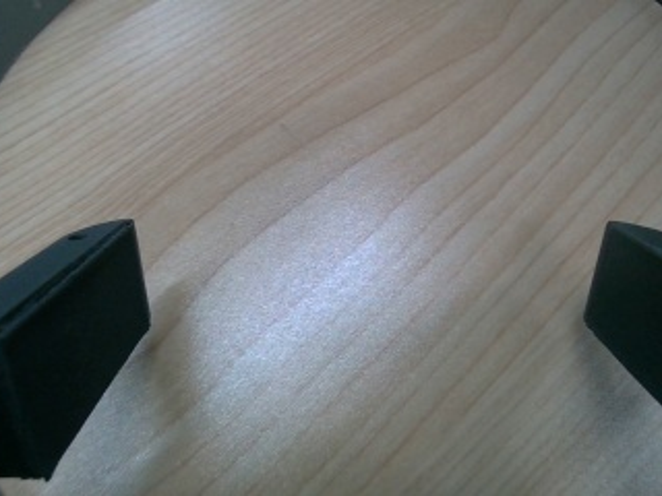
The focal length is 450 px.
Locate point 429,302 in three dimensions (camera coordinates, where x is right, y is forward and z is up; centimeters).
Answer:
(2.3, 10.4, -1.3)

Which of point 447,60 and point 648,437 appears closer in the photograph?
point 648,437

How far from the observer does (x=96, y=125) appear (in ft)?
0.406

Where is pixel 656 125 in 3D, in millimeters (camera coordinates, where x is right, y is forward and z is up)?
(94, 126, 36)

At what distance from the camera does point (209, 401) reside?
0.312 feet

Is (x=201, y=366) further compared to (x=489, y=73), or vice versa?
(x=489, y=73)

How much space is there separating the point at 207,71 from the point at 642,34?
0.138 metres

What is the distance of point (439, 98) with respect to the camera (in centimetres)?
12.9

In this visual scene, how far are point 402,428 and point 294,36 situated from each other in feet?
0.381

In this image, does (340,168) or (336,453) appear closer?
(336,453)

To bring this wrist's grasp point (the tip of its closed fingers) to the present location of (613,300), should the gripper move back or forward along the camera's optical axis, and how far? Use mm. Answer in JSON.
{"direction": "back", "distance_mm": 31}

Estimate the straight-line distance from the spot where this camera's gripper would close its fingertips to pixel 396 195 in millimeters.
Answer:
21

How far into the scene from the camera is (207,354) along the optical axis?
0.099m

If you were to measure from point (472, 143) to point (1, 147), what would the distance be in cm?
12.7

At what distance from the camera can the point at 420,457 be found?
9.1cm

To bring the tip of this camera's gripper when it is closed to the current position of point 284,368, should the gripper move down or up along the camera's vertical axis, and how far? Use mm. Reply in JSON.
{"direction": "down", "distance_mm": 20}

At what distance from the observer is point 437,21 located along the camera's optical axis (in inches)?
5.59

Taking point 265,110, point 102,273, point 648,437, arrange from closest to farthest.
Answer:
point 102,273 < point 648,437 < point 265,110

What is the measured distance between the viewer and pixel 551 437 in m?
0.093

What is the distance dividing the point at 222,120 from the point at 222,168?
0.016 meters

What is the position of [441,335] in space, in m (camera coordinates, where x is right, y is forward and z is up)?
(0.025, 0.101, -0.020)

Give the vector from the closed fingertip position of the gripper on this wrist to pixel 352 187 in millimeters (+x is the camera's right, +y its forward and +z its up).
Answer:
(-7, 4, 22)

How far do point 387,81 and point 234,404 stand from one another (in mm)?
97

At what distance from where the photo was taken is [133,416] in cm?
9.4

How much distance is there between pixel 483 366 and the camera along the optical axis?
3.88 inches

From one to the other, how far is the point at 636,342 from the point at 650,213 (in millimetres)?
55

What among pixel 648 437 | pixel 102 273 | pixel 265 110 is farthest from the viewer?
pixel 265 110
